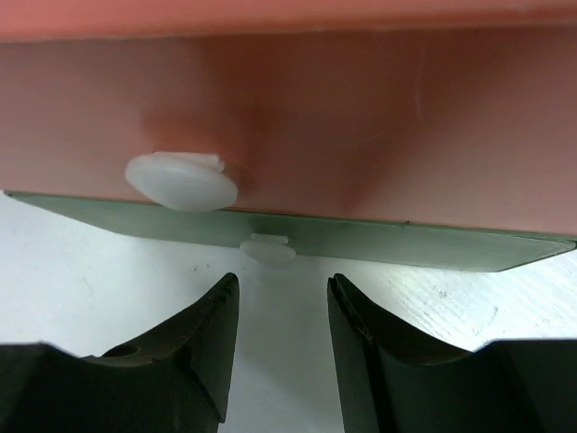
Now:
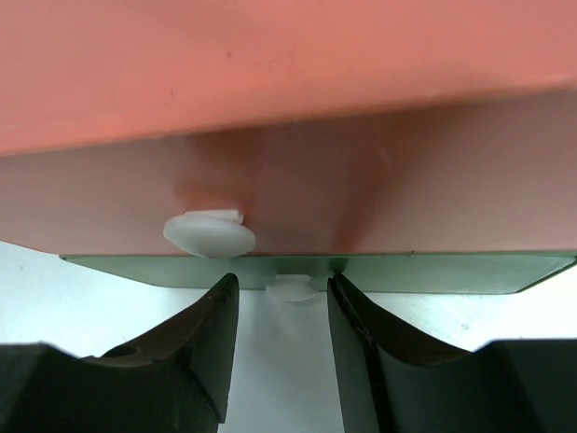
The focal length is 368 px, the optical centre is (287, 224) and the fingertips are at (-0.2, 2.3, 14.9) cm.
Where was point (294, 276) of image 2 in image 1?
[272, 237]
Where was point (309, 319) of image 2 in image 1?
[286, 285]
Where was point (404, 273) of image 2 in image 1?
[391, 244]
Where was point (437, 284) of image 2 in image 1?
[422, 257]
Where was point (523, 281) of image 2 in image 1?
[509, 261]
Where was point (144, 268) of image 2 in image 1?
[104, 214]
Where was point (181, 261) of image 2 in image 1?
[147, 210]
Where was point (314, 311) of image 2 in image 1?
[290, 276]
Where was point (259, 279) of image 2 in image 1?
[233, 236]
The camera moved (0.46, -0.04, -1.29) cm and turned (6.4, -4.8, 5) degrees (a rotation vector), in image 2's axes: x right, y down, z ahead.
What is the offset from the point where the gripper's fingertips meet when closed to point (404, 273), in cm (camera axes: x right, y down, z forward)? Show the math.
Same point in image 1: (391, 244)
Lens distortion: small
Without the rotation = (391, 244) rotated by (-6.4, 4.8, -5) degrees = (430, 276)
Disparity in x = 430 - 404 = 26 px
Pixels from centre = 430 - 287 = 143 px
Depth = (focal length × move right - pixels from centre × move ahead) / disparity = (368 × 0.46 - 143 × (-1.29)) / 26 = (169.28 - (-184.47)) / 26 = 353.75 / 26 = 13.6 cm
Right of the camera = (x - centre x) × depth / focal length = (404 - 287) × 13.6 / 368 = 4.3 cm
Down from the camera = (y - centre y) × depth / focal length = (273 - 224) × 13.6 / 368 = 1.8 cm
From the fingertips = (right, down, depth) - fingertips = (4.3, 1.8, 13.6) - (-0.2, 2.3, 14.9) = (4.5, -0.5, -1.3) cm
Between the fingers? maybe
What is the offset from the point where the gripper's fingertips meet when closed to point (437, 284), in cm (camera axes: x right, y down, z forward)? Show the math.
Same point in image 1: (422, 257)
Lens distortion: small
Without the rotation = (422, 257) rotated by (-6.4, 4.8, -5) degrees = (465, 287)
Disparity in x = 465 - 437 = 28 px
Pixels from centre = 465 - 287 = 178 px
Depth = (focal length × move right - pixels from centre × move ahead) / disparity = (368 × 0.46 - 178 × (-1.29)) / 28 = (169.28 - (-229.62)) / 28 = 398.9 / 28 = 14.2 cm
Right of the camera = (x - centre x) × depth / focal length = (437 - 287) × 14.2 / 368 = 5.8 cm
Down from the camera = (y - centre y) × depth / focal length = (284 - 224) × 14.2 / 368 = 2.3 cm
From the fingertips = (right, down, depth) - fingertips = (5.8, 2.3, 14.2) - (-0.2, 2.3, 14.9) = (6.0, 0.0, -0.7) cm
Between the fingers? no
